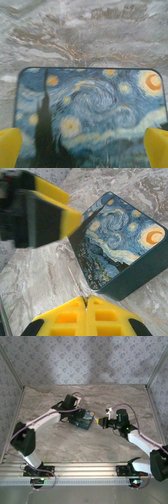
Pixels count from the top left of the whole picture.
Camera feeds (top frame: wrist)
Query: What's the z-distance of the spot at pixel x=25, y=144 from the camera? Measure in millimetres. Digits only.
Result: 138
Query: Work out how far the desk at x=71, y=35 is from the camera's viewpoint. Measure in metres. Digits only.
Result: 0.258
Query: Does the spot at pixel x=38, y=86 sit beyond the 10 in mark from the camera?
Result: No.
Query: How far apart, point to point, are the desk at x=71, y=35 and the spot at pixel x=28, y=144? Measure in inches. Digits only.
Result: 7.8
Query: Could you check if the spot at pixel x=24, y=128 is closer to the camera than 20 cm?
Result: Yes.
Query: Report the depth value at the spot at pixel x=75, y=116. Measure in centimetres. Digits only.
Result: 15.0
